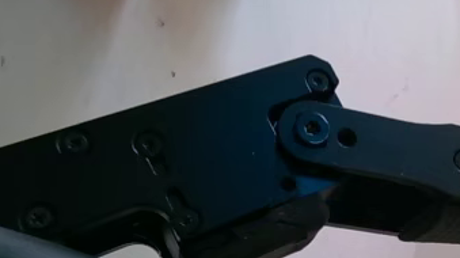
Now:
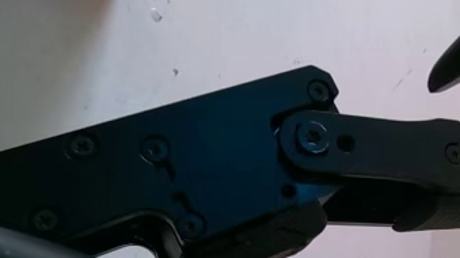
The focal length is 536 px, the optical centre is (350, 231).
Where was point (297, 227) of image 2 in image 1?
on the gripper
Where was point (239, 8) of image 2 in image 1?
[240, 20]
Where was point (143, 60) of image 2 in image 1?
[144, 62]
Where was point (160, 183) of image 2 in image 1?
on the gripper
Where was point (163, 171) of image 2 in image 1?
on the gripper
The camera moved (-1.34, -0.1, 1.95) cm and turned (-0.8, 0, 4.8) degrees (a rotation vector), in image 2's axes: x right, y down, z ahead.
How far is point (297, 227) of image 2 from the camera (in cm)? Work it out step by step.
Same point in image 1: it moves with the camera, so can't triangulate
Depth ≈ 8.7 cm
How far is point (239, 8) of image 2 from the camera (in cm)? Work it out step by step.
Same point in image 1: (240, 20)
Lens distortion: small
Without the rotation = (240, 20) rotated by (0.8, 0, -4.8) degrees = (222, 21)
Parallax in x = 222 − 239 = -17 px
Pixels from centre = 222 − 350 = -128 px
Depth = (focal length × move right − pixels from centre × move ahead) / parallax = (536 × (-1.34) − (-128) × 1.95) / (-17) = (-718.24 − (-249.6)) / (-17) = -468.64 / (-17) = 27.6 cm
